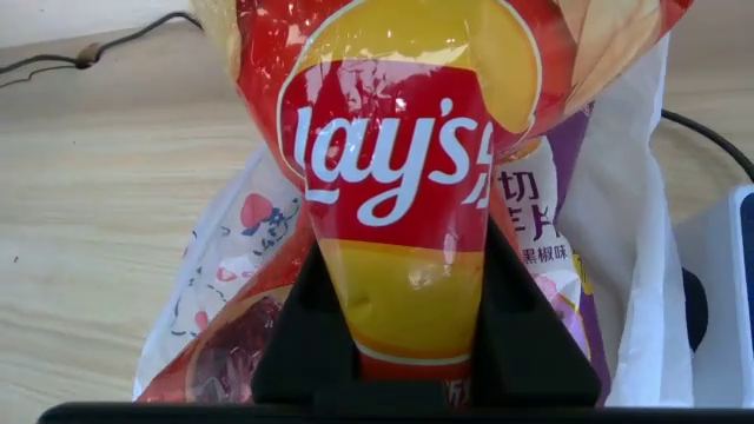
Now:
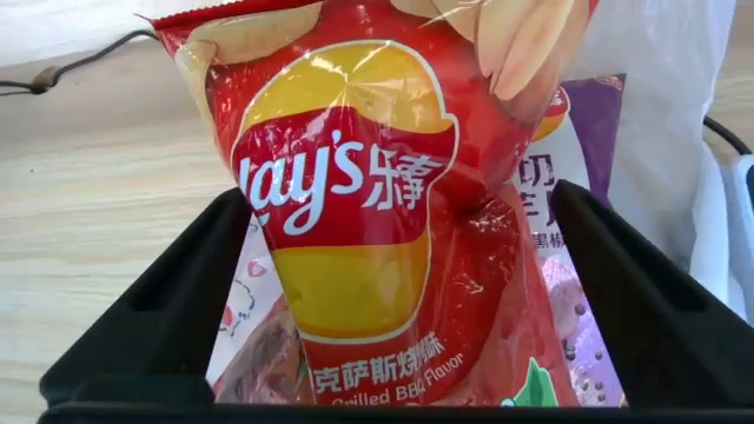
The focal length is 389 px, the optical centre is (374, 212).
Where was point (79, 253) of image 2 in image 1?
[114, 223]
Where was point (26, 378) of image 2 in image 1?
[68, 332]
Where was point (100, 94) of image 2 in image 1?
[138, 72]
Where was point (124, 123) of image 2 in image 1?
[158, 101]
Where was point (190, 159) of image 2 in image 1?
[217, 141]
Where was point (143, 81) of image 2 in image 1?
[177, 62]
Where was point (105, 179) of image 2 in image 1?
[139, 155]
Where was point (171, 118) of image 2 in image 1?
[201, 100]
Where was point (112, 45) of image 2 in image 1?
[151, 25]
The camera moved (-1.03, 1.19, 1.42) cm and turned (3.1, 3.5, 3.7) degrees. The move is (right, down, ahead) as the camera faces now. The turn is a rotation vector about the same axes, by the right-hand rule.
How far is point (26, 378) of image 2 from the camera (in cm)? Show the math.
In image 1: (68, 332)
Lens distortion: small
Without the rotation = (68, 332) rotated by (-3.1, -3.5, -3.7) degrees = (30, 384)
Parallax in y = 384 - 378 = 6 px, too small to triangulate
Depth by eye ≈ 31.5 cm
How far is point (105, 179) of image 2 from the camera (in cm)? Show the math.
In image 1: (139, 155)
Lens distortion: small
Without the rotation = (139, 155) rotated by (-3.1, -3.5, -3.7) degrees = (104, 191)
Parallax in y = 191 - 179 = 12 px
Pixels from centre = 191 - 212 = -21 px
Depth = (focal length * move down - pixels from centre * move ahead) / parallax = (389 * 1.19 - (-21) * 1.42) / 12 = (462.91 - (-29.82)) / 12 = 492.73 / 12 = 41.1 cm
